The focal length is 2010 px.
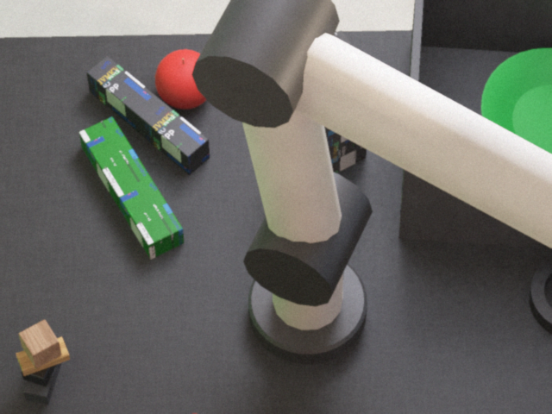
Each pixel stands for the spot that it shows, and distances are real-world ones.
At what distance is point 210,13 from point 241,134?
50.90 inches

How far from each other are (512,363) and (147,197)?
0.488m

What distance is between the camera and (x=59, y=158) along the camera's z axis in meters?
2.535

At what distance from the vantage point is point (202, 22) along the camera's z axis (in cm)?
380.0

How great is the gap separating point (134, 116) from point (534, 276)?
0.540 m

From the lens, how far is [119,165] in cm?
248.6

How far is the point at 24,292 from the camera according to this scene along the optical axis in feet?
7.989

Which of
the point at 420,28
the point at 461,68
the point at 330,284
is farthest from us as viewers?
the point at 461,68

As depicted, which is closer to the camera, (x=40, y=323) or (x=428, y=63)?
(x=40, y=323)

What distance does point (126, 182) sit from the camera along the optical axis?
2473 mm

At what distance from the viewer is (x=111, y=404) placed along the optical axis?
7.732 feet

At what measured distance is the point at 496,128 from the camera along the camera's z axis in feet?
6.533

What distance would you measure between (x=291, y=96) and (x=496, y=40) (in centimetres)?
72.1

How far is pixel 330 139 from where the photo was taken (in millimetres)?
2444

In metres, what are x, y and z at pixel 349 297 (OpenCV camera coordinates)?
(0.088, 0.107, 2.388)

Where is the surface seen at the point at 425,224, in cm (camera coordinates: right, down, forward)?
(18.2, 2.1, 243.7)

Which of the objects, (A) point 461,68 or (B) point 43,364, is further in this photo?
(A) point 461,68
